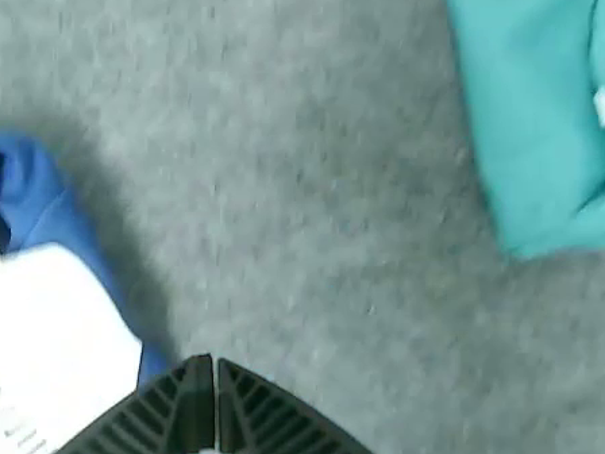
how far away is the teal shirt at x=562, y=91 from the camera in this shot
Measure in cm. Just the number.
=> 25.9
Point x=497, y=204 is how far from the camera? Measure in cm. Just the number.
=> 26.6
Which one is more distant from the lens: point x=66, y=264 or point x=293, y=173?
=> point x=293, y=173
